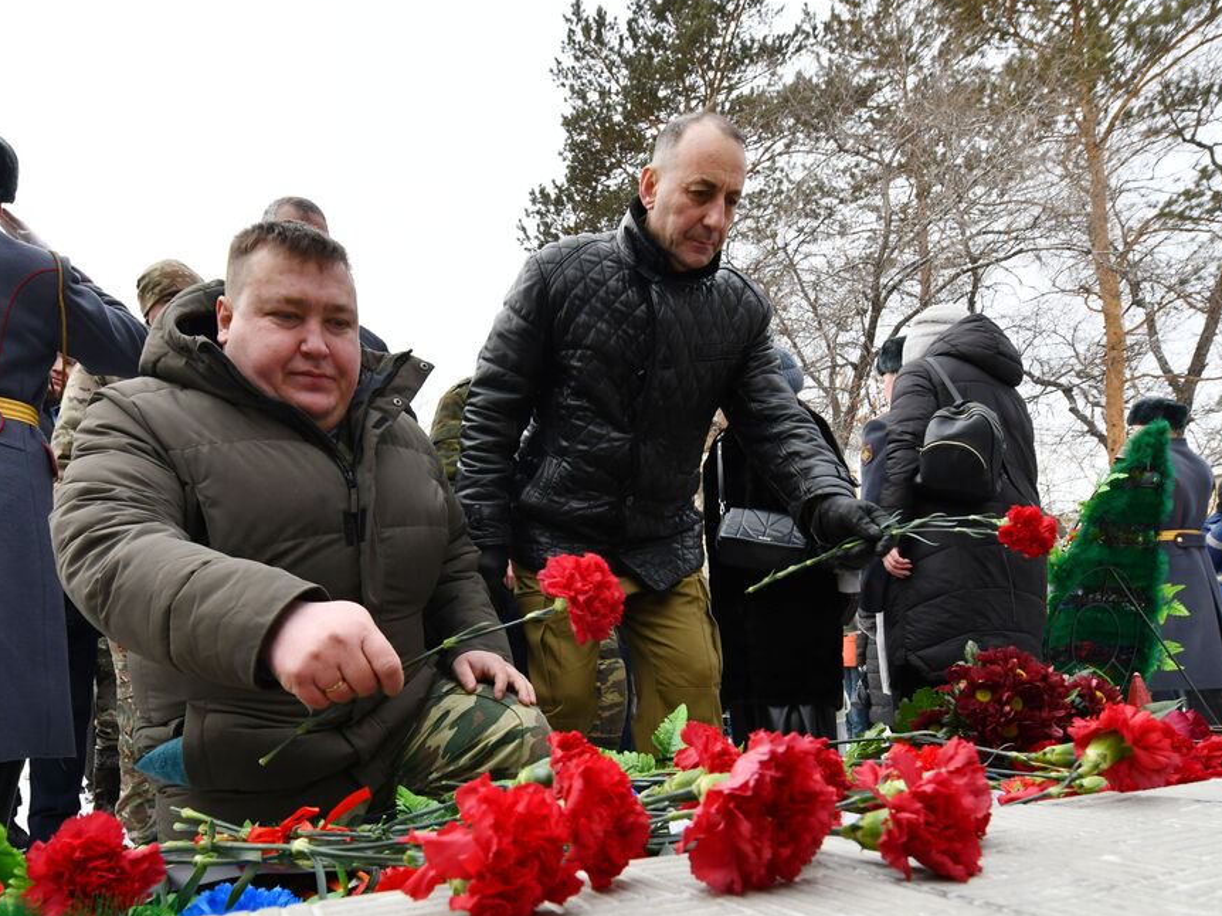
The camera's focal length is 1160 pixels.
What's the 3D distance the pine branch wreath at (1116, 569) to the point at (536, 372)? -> 2.40 metres.
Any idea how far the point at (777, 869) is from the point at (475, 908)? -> 0.37 metres.
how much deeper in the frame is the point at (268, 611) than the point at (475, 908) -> 0.42 metres.
